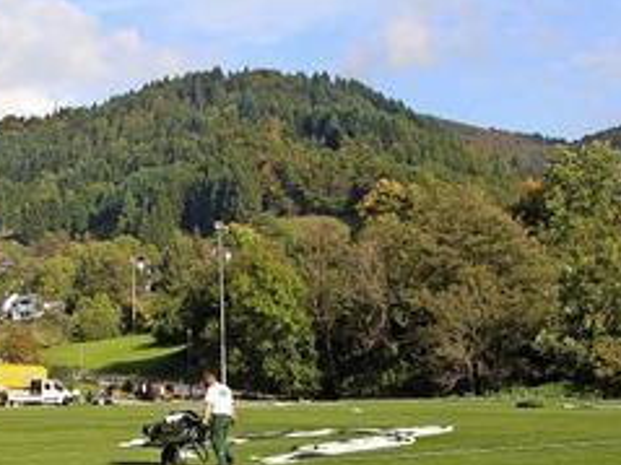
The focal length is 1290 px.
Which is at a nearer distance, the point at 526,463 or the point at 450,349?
the point at 526,463

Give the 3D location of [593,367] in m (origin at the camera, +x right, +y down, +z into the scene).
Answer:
(15.16, 7.27, 69.65)

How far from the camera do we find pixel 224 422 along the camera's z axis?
22.7 metres

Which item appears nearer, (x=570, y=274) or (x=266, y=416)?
(x=266, y=416)

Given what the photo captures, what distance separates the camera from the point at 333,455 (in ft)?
80.9

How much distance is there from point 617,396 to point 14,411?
31.1 meters

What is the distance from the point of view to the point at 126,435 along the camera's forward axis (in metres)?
36.3

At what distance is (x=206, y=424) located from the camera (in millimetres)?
23816

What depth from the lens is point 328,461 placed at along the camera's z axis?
2342cm

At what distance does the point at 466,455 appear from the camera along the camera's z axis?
23.9 metres

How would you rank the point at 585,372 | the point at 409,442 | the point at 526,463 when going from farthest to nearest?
the point at 585,372
the point at 409,442
the point at 526,463

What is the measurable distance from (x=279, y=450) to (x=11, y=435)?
14.2 meters

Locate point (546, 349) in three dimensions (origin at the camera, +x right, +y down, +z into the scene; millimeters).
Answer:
(13447, 6681, 73911)

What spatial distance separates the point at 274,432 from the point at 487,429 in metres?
5.76

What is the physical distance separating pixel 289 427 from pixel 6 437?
8.23 m

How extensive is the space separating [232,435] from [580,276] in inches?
1651

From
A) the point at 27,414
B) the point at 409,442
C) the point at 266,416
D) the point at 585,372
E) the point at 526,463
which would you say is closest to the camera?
the point at 526,463

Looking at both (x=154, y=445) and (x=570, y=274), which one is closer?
(x=154, y=445)

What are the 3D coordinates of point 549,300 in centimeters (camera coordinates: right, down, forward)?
(1463, 416, 7967)

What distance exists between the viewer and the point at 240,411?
55664 mm

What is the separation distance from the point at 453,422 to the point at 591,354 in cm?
3410

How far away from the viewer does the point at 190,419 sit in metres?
24.3

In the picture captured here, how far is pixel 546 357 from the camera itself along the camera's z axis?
75535mm
